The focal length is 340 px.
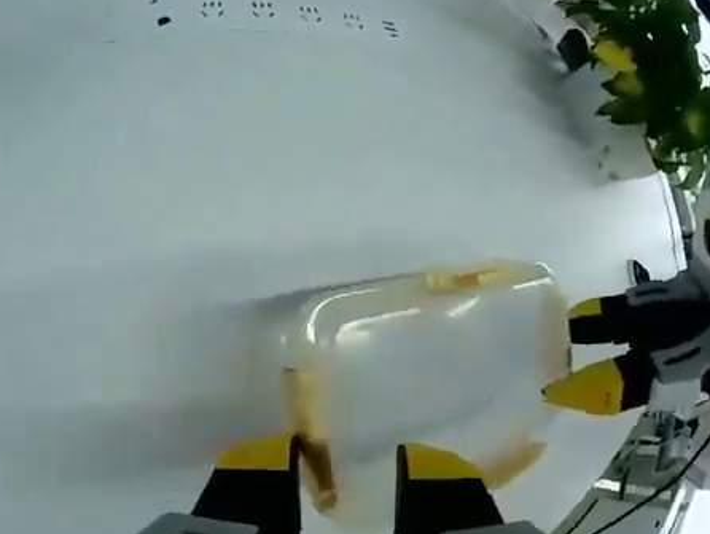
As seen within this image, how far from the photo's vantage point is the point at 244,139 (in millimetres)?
193

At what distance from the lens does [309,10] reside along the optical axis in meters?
0.24

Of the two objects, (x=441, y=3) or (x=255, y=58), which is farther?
(x=441, y=3)

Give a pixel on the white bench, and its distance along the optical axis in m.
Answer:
(86, 209), 0.143 m

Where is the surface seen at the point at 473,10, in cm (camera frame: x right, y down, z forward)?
(18.0, -39.2, 37.8)

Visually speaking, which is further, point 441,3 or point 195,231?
point 441,3

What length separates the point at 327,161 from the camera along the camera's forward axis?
0.21 meters

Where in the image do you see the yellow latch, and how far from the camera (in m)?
(312, 451), 0.111 m

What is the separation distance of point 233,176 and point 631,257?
65.3 centimetres

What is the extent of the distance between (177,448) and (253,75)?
0.790 ft

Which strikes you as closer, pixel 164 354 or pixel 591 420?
pixel 164 354

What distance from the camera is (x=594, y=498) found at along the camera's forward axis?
150.3cm

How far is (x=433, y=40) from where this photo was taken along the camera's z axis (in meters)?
0.30

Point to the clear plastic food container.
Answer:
(421, 369)

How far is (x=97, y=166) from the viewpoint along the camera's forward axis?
0.15 m

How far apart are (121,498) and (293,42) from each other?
33.4 centimetres

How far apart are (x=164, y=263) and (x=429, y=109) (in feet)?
0.80

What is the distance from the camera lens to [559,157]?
377 millimetres

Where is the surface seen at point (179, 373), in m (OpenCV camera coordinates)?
(-0.092, 0.055, 0.153)

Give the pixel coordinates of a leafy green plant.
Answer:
(656, 58)

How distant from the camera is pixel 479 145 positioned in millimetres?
293
